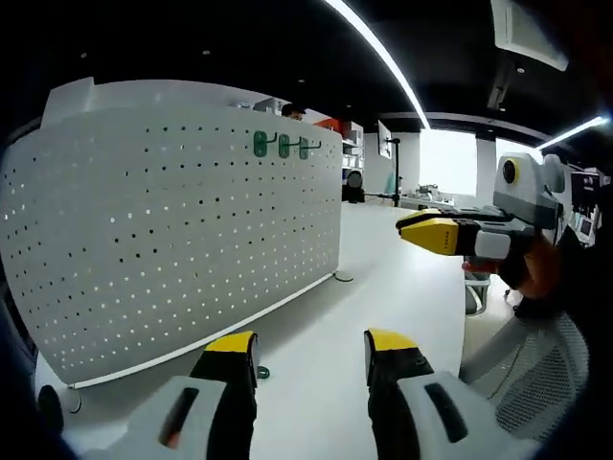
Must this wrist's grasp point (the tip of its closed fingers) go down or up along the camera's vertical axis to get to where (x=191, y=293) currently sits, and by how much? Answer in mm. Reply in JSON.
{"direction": "down", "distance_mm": 32}

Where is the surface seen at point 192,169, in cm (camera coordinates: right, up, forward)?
(-15.3, 9.1, 22.6)

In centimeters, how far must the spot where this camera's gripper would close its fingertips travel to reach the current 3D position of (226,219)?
21.3

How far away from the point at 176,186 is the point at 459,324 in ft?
1.782

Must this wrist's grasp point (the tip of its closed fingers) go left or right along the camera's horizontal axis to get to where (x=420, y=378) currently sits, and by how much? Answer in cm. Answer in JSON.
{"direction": "right", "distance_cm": 4.2}

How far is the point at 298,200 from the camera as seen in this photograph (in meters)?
0.389

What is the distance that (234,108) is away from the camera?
0.244 meters

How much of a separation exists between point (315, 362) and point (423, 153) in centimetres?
570.4

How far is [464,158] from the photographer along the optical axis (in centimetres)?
383.9

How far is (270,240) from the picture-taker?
1.172 feet

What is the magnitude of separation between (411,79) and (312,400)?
412.3 centimetres

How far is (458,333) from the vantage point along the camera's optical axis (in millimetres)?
279

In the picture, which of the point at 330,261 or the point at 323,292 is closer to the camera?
the point at 323,292

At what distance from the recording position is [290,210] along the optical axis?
381 millimetres

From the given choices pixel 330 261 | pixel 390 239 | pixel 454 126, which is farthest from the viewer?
pixel 454 126

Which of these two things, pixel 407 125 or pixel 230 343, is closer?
pixel 230 343

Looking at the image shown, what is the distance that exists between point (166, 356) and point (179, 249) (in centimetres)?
18.2

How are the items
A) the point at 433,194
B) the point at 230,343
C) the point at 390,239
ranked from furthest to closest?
1. the point at 433,194
2. the point at 390,239
3. the point at 230,343

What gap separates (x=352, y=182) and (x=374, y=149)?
3291mm

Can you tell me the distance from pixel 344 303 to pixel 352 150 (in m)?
4.666

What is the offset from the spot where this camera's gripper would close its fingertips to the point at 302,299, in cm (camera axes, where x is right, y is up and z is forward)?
(-1.2, -8.5, 31.0)

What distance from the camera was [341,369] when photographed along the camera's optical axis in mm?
250

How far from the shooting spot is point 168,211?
0.213m

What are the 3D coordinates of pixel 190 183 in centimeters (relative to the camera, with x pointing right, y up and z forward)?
(-15.6, 7.1, 22.8)

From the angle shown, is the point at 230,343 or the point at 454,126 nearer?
the point at 230,343

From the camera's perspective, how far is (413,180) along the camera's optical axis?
471.4 cm

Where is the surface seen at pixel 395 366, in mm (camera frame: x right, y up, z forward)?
(34, -51, 63)
